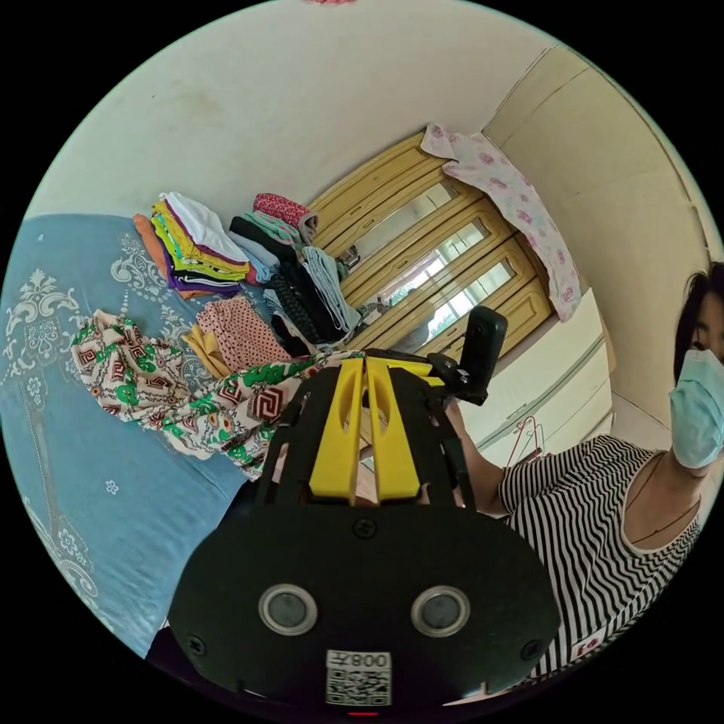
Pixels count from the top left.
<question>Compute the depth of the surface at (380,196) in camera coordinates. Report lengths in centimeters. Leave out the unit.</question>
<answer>123</answer>
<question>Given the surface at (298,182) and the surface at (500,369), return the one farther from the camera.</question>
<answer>surface at (500,369)</answer>
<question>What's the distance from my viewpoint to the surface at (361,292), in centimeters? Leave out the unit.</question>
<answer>149</answer>
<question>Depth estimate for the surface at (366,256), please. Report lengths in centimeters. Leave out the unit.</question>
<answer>143</answer>
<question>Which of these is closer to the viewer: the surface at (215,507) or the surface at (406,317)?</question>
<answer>surface at (215,507)</answer>
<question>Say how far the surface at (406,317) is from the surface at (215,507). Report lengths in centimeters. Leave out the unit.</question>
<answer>151</answer>
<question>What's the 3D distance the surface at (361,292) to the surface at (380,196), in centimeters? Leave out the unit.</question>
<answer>74</answer>
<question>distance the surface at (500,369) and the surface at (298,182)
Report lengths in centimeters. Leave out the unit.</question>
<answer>219</answer>
